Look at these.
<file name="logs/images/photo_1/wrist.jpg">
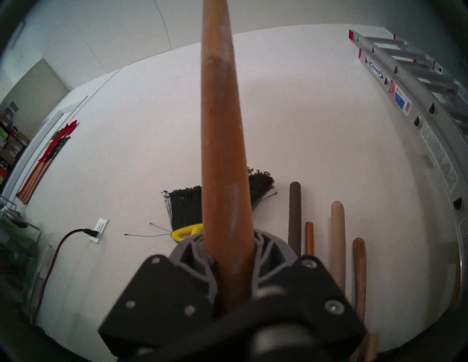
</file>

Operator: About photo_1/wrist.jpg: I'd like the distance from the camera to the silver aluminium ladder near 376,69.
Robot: Around 68.2 cm.
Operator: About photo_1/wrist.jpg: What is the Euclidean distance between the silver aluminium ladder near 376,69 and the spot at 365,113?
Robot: About 25.8 cm, straight-line.
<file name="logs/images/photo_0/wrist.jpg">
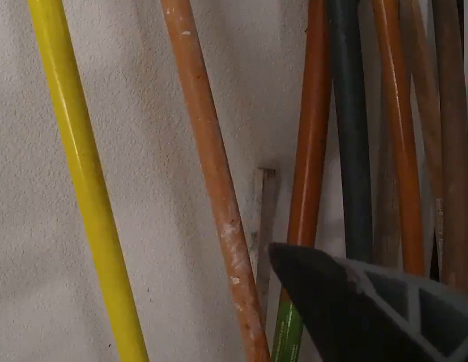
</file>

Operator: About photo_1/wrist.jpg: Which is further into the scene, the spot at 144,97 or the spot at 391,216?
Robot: The more distant is the spot at 144,97.
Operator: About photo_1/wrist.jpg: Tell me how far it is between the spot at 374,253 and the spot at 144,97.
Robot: Around 161.9 cm.
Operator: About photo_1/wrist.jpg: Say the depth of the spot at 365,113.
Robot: 67.2 cm, roughly.
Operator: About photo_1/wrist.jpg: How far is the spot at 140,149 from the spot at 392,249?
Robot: Looks like 113.4 cm.
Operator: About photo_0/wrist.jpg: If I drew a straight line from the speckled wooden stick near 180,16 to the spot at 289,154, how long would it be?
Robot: My estimate is 27.8 cm.
